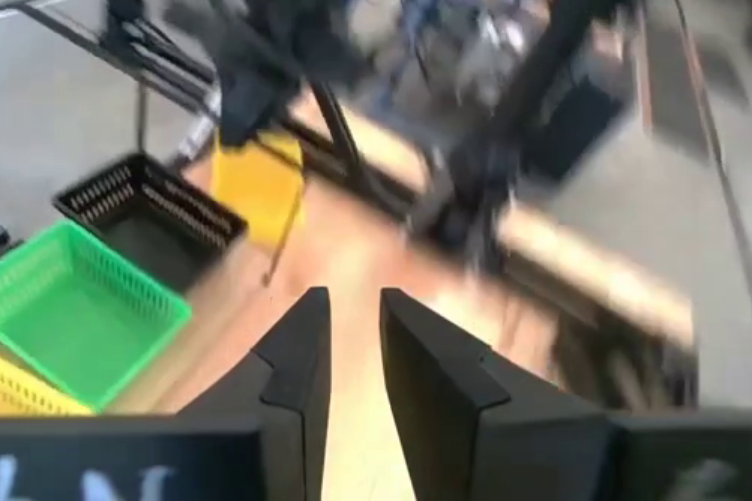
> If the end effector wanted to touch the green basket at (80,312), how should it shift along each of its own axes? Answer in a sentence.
The move is 231 millimeters to the left, 173 millimeters down and 290 millimeters forward.
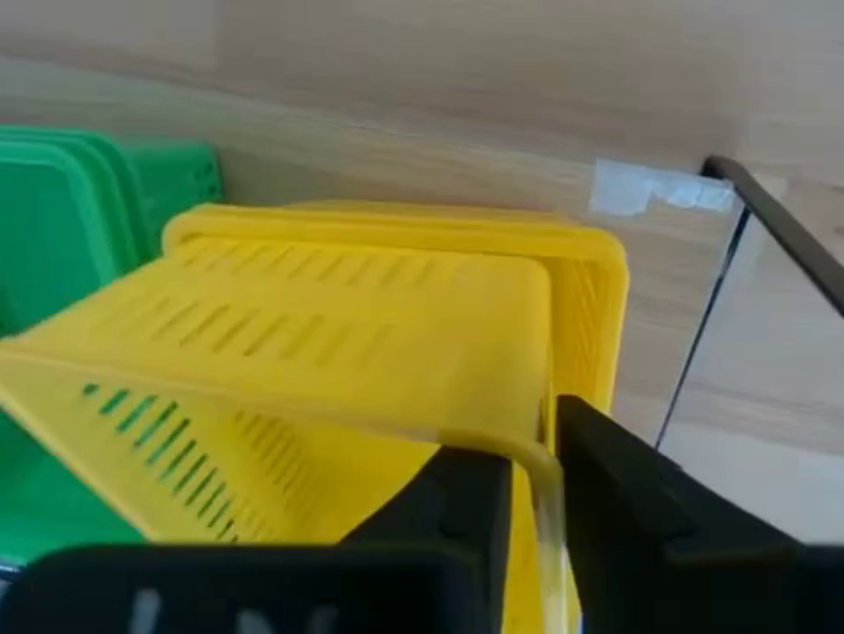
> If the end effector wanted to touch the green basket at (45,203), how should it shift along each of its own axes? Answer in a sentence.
The move is 179 millimeters to the left, 21 millimeters up and 121 millimeters forward.
